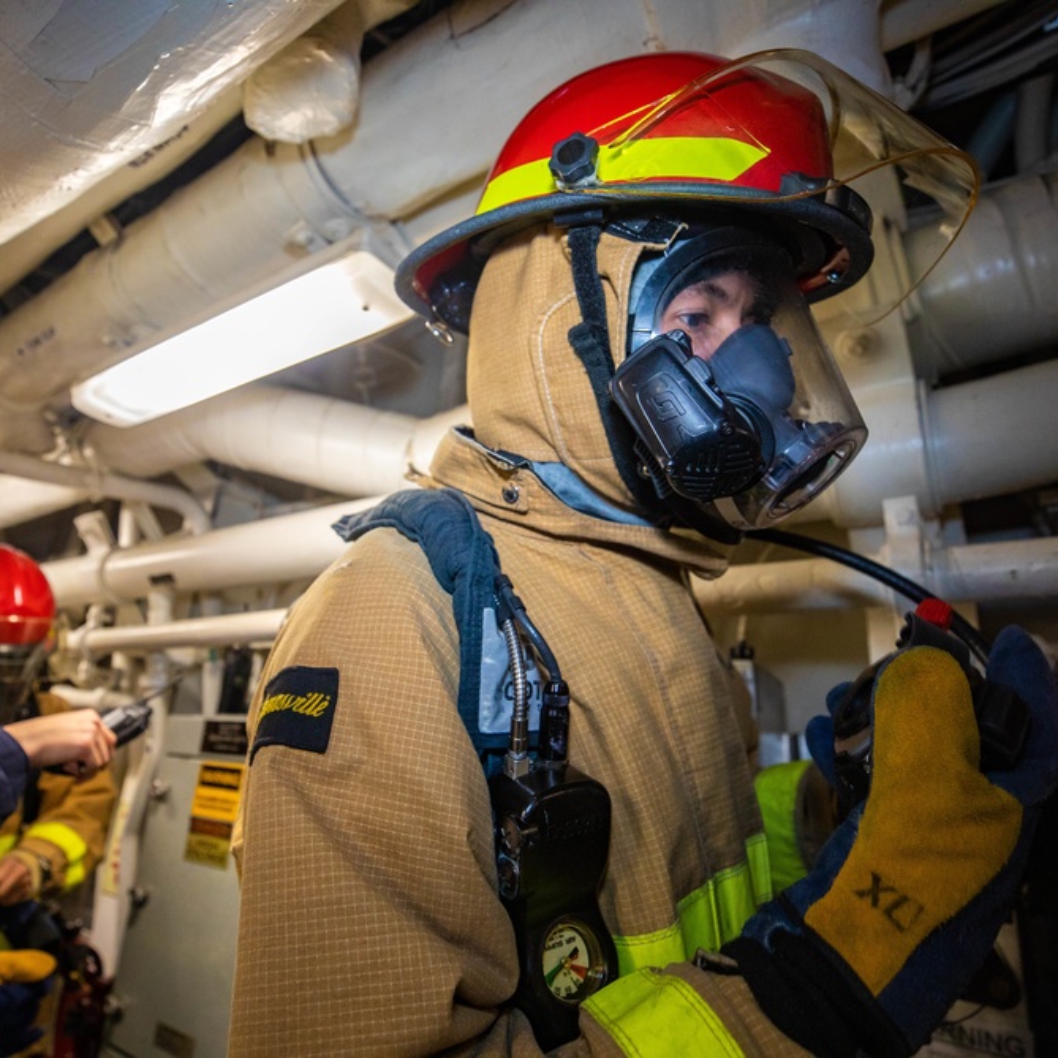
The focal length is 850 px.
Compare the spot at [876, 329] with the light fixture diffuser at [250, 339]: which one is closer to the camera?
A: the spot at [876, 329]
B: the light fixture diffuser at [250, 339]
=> A
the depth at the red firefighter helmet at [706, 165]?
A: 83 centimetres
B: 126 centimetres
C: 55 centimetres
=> C
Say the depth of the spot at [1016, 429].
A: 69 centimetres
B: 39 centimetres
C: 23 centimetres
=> A
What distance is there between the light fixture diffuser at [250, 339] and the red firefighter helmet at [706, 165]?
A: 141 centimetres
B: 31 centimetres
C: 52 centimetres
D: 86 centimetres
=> C
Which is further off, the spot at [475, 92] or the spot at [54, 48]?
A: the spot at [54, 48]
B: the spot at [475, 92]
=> B
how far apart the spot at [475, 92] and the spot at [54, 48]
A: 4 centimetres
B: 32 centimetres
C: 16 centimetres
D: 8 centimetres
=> B
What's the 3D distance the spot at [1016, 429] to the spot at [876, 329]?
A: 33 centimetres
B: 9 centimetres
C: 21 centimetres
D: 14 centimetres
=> D
